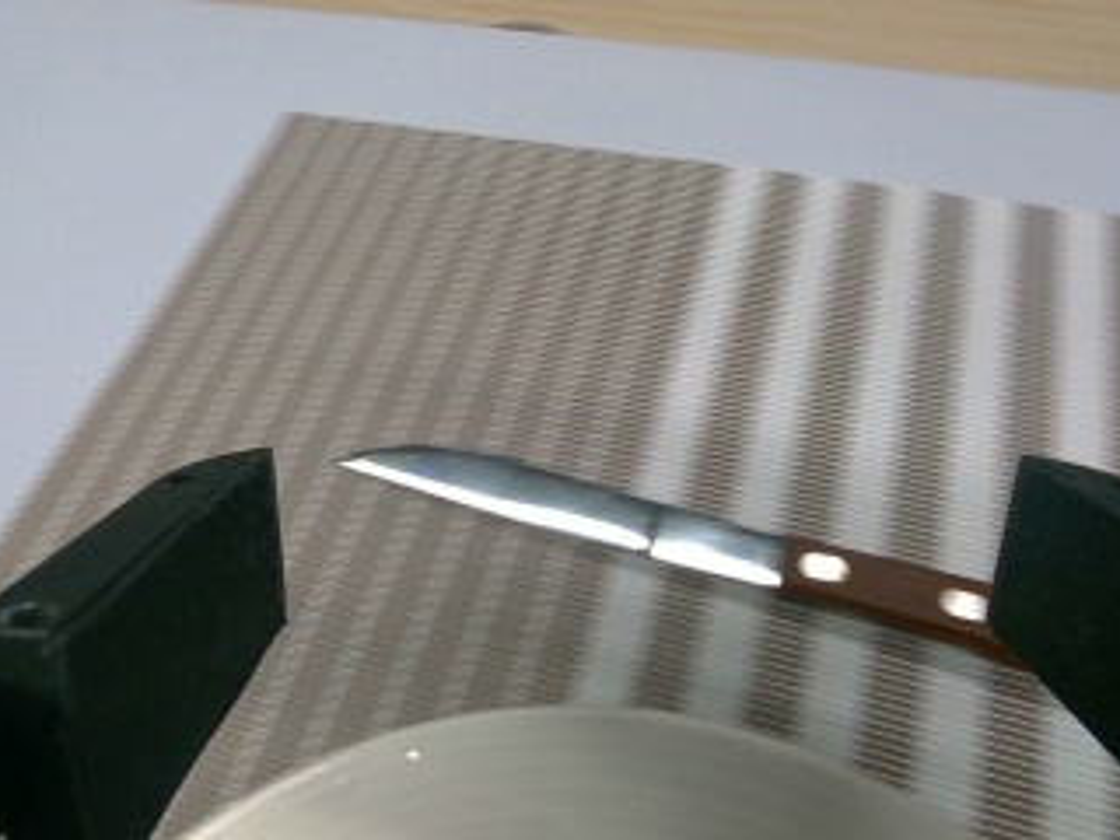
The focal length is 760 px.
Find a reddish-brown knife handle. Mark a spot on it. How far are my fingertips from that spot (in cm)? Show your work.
Where the fingertips would meet: pixel (618, 464), depth ≈ 11.2 cm
Reddish-brown knife handle: pixel (897, 593), depth ≈ 15.1 cm
Ahead = object depth - fingertip depth = 15.1 - 11.2 = 3.9 cm
Right of the fingertips ≈ 5.9 cm
Down from the fingertips ≈ 2.8 cm
Distance = √(ahead² + right² + down²) = √(3.9² + 5.9² + 2.8²) = 7.6 cm
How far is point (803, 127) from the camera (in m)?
0.22
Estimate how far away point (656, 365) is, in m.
0.19
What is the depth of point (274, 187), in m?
0.24
